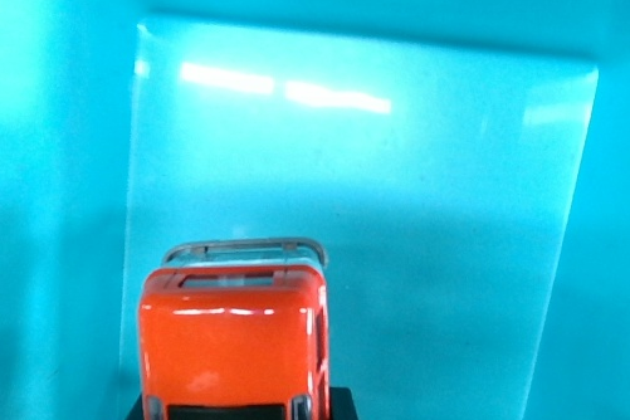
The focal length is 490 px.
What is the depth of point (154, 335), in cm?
11.4
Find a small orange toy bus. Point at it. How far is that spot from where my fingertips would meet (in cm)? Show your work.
Where the fingertips would meet: pixel (251, 413), depth ≈ 16.4 cm
Small orange toy bus: pixel (232, 312), depth ≈ 11.2 cm
Forward = object depth - fingertip depth = 11.2 - 16.4 = -5.2 cm
Right of the fingertips ≈ -0.1 cm
Down from the fingertips ≈ -4.2 cm
Total distance = sqrt(forward^2 + right^2 + down^2) = sqrt((-5.2)^2 + (-0.1)^2 + (-4.2)^2) = 6.7 cm
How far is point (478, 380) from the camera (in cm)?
25.4
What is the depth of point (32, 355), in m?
0.19
